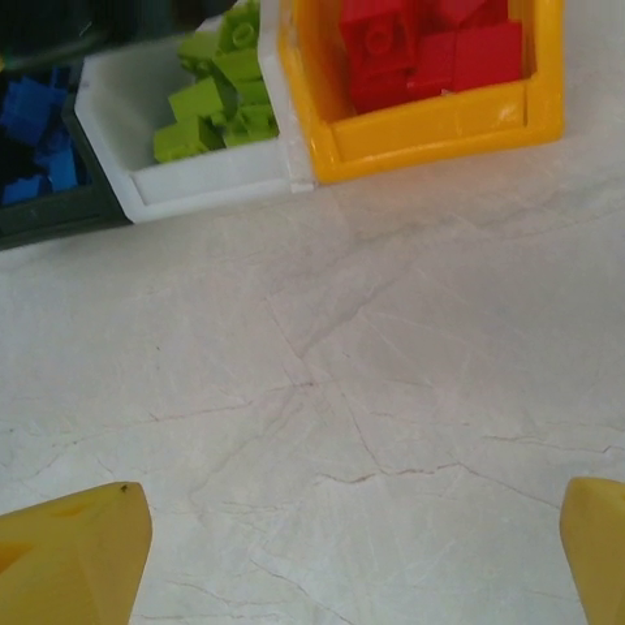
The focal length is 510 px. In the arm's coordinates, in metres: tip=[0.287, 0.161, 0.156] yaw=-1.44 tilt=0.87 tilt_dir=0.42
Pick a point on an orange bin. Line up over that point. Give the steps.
Orange bin: pixel (430, 123)
Where the gripper would land: (460, 506)
Offset right in the image: about 0.006 m, ignoring height (the point only appears left of the landing spot because of the viewpoint)
Offset up in the image: about 0.166 m
Image right, in the arm's axes = (cos(yaw), sin(yaw)) = (cos(-1.44), sin(-1.44)) = (0.130, -0.991)
Image up, in the arm's axes = (-sin(yaw), cos(yaw)) = (0.991, 0.130)
Move = offset right * image right + offset up * image up = 0.006 * (0.130, -0.991) + 0.166 * (0.991, 0.130) = (0.165, 0.016) m
Goal = tip + move = (0.287, 0.161) + (0.165, 0.016) = (0.452, 0.177) m
Length of the move = sqrt(0.165^2 + 0.016^2) = 0.166 m
Lined up to begin with (within 0.02 m)? 0.166 >= 0.02, so no
